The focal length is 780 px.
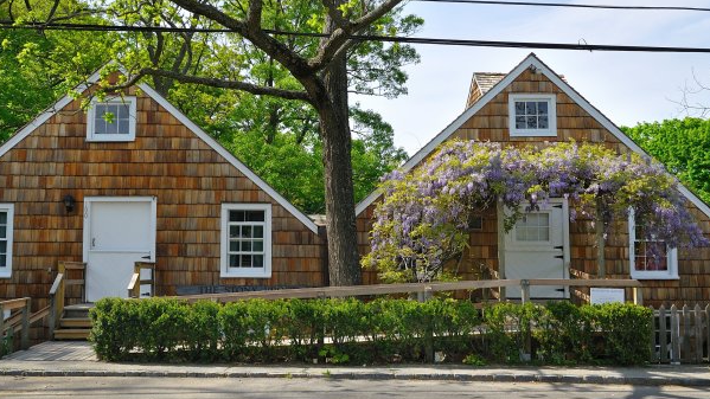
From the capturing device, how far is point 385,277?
1506 centimetres

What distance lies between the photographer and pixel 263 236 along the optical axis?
16.9 metres

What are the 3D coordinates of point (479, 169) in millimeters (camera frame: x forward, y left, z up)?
(14484, -2293, 550)

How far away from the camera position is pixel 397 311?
11.9m

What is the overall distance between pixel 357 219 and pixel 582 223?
16.4 ft

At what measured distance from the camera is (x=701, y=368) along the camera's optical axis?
40.0 feet

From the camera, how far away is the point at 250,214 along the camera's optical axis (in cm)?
1698

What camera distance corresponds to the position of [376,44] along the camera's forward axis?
94.2 ft

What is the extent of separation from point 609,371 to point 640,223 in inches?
175

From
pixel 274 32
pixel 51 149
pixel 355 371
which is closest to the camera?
pixel 355 371

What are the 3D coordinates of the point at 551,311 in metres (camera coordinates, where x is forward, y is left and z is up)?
(12.14, -3.01, -1.73)

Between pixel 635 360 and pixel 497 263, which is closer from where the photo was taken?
pixel 635 360

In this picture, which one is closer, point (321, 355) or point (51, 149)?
point (321, 355)

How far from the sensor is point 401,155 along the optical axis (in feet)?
98.3

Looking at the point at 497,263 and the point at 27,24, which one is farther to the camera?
the point at 497,263

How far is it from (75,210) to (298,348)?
24.0 ft

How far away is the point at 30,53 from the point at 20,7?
2119 centimetres

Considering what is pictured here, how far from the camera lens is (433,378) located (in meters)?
11.1

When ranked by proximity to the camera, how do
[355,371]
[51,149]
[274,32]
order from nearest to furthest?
[355,371], [274,32], [51,149]

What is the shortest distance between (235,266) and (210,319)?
5110mm

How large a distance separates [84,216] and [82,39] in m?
12.0

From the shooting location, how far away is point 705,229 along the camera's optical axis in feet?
56.1

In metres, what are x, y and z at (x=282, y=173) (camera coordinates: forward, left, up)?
(25.85, 2.42, 0.87)
